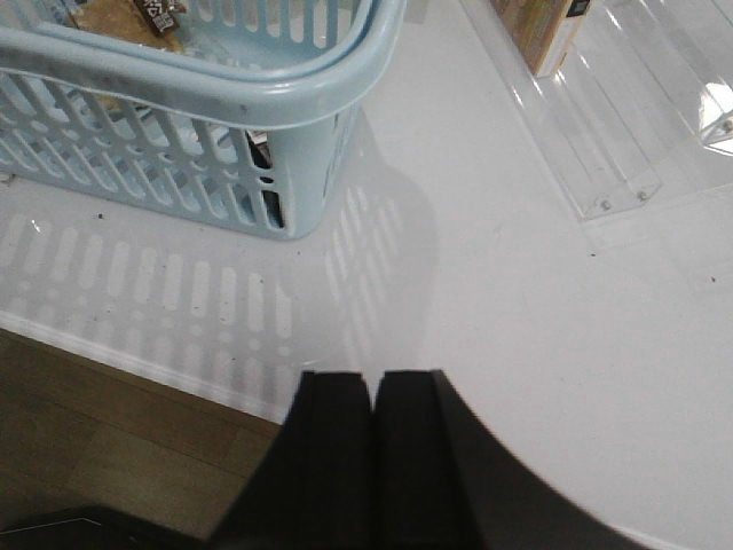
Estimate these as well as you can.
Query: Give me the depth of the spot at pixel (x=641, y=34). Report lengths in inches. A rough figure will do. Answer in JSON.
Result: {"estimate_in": 21}
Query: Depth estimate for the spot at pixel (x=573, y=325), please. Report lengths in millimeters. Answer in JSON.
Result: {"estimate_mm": 390}
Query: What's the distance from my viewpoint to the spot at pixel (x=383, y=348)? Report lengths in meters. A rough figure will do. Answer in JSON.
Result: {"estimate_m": 0.38}
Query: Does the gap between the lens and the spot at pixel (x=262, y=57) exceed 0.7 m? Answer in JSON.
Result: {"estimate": false}
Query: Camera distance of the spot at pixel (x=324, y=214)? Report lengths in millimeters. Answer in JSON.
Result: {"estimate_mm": 419}
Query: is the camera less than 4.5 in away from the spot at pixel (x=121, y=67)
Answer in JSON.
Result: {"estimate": false}
